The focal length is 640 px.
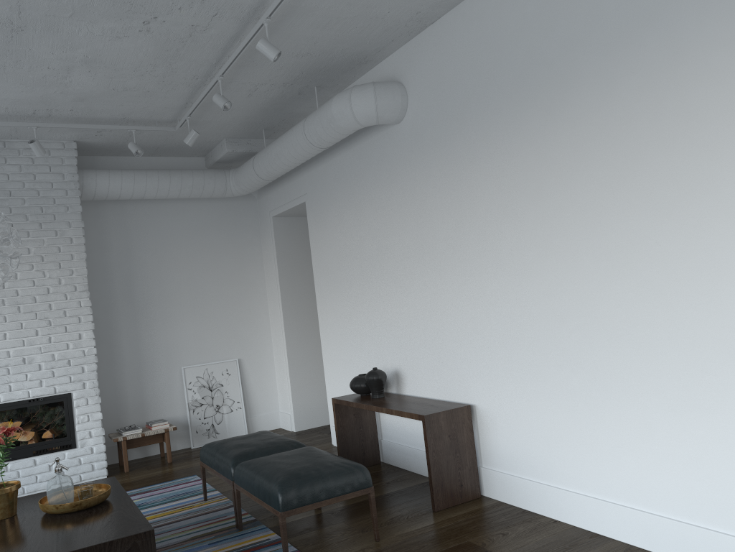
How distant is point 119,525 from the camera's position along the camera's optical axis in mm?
3232

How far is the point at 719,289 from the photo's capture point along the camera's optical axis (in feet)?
9.07

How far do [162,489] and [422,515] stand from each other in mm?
2441

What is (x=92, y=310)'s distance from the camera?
260 inches

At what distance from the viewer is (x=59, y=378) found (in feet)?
19.3

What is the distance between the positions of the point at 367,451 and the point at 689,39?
12.6ft

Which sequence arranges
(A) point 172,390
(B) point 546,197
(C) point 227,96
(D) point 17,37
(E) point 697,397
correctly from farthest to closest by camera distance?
(A) point 172,390, (C) point 227,96, (D) point 17,37, (B) point 546,197, (E) point 697,397

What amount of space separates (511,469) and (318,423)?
362 cm

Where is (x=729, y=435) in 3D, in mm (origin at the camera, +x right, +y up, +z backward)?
(1581, -697, -2780)

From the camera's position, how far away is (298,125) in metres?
5.39

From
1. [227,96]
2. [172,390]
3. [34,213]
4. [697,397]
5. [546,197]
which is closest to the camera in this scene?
[697,397]

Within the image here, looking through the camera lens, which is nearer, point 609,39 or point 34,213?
point 609,39

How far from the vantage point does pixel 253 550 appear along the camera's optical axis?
148 inches

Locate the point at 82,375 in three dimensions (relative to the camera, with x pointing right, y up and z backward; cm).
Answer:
(-268, -93, -597)

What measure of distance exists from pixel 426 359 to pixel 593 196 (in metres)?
1.93

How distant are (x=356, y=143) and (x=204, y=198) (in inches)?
102

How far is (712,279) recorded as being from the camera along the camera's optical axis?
110 inches

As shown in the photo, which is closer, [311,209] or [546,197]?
[546,197]

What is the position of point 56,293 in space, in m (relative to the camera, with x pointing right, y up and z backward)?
(-2.90, -0.16, -5.94)

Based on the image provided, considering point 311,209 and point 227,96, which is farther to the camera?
point 311,209

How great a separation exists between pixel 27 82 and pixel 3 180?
5.16 ft

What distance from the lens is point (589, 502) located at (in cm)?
348

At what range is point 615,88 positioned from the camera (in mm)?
3140
